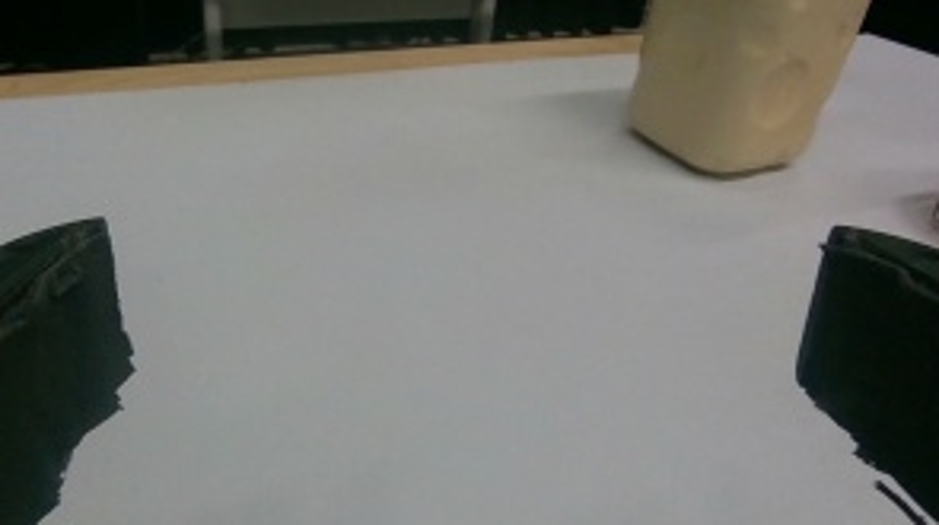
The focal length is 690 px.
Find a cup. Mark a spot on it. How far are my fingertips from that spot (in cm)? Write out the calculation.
Where the fingertips would meet: pixel (453, 269), depth ≈ 11.4 cm
Cup: pixel (749, 49), depth ≈ 33.4 cm
Ahead = object depth - fingertip depth = 33.4 - 11.4 = 22.0 cm
Right of the fingertips ≈ 16.3 cm
Down from the fingertips ≈ -9.3 cm
Total distance = sqrt(ahead^2 + right^2 + down^2) = sqrt(22.0^2 + 16.3^2 + (-9.3)^2) = 28.9 cm
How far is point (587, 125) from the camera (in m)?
0.427
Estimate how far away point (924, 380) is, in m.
0.072
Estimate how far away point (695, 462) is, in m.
0.212
